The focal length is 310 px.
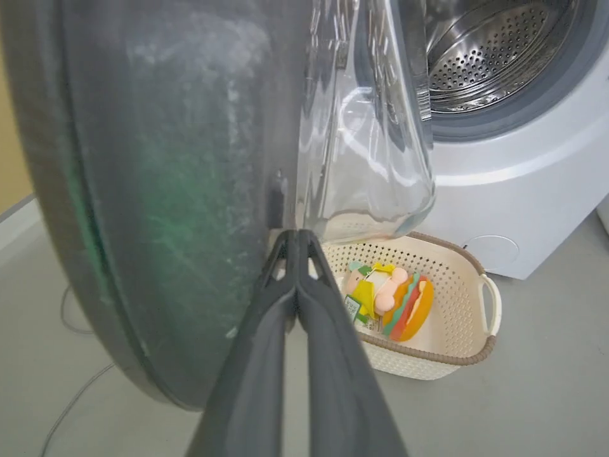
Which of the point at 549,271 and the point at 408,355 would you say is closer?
the point at 408,355

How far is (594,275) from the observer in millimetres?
738

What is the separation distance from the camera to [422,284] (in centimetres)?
57.8

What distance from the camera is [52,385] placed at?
1.682ft

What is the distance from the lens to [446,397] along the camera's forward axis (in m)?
0.537

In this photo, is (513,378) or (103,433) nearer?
(103,433)

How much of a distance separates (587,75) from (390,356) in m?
0.484

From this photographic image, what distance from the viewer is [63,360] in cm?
54.3

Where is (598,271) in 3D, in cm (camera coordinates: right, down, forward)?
(72.9, 10.7, 74.6)

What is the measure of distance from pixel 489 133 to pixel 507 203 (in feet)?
0.462

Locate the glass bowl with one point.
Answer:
(364,159)

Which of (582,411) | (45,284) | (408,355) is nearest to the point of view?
(408,355)

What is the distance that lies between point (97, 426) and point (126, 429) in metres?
0.047

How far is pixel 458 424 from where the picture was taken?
50.8 centimetres

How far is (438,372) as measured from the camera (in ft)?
1.571

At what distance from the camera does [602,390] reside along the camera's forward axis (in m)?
0.551

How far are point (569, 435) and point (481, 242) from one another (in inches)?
13.88

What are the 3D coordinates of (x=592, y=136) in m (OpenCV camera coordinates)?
(0.430, -0.136, 0.442)
